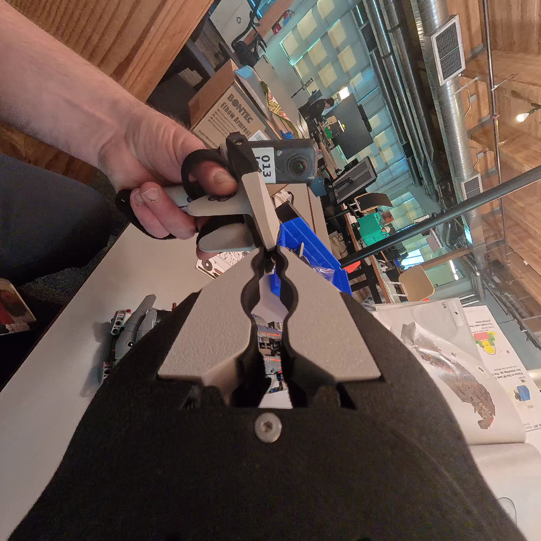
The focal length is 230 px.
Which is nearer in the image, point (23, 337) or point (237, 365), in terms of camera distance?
point (237, 365)

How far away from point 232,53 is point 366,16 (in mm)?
3813

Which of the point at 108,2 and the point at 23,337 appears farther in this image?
the point at 108,2

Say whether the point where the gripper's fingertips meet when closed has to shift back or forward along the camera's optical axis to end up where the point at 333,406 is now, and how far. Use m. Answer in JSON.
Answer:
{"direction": "back", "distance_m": 0.096}

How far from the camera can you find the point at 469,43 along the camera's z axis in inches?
144.56

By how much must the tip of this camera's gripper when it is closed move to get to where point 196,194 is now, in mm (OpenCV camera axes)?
(-60, -46, 29)

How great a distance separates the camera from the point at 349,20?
195.18 inches

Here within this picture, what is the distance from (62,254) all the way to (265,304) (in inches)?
14.99

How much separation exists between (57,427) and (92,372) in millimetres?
44

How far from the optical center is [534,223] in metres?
4.128

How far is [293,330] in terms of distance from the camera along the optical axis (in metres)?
0.078

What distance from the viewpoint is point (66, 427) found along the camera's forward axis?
18.7 cm

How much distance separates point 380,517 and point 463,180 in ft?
20.940

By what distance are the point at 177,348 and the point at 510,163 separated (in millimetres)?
5798

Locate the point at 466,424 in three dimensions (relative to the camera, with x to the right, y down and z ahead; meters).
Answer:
(0.316, 0.248, 0.366)

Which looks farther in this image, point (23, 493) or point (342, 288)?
point (342, 288)

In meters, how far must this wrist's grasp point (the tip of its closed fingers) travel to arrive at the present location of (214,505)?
0.126

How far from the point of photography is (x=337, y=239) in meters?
4.059

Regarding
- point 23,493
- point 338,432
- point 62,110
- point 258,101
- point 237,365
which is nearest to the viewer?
point 338,432

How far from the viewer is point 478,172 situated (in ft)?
14.917

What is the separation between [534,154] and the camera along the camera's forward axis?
11.403ft

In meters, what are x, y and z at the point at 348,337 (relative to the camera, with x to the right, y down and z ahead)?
(0.026, 0.022, 0.075)

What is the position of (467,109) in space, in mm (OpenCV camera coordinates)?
(3627, -2958, 4177)

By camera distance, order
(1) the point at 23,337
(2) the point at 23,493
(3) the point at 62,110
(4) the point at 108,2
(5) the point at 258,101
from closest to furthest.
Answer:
(2) the point at 23,493 → (3) the point at 62,110 → (1) the point at 23,337 → (4) the point at 108,2 → (5) the point at 258,101

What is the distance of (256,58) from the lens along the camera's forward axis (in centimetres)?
351.6

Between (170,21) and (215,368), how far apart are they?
53.7cm

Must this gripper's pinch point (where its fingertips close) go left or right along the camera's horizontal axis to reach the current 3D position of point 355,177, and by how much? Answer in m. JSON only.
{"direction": "right", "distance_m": 0.620}
